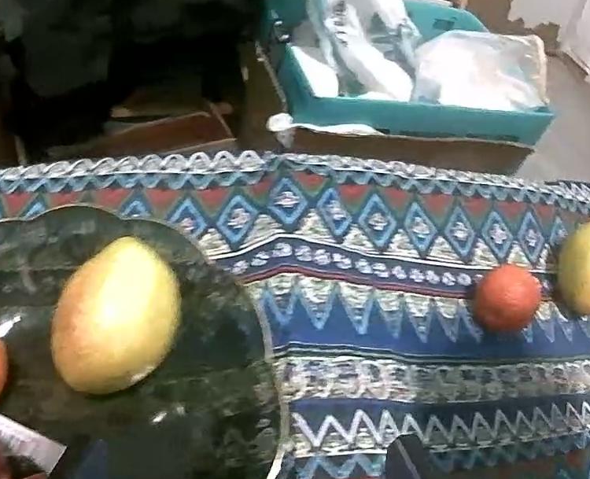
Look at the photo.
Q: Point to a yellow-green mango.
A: (116, 315)
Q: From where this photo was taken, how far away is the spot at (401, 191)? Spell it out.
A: Thirty-six centimetres.
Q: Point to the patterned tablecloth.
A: (326, 397)
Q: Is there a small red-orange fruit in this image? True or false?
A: True.
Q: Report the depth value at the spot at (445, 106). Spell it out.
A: Fifty-one centimetres.
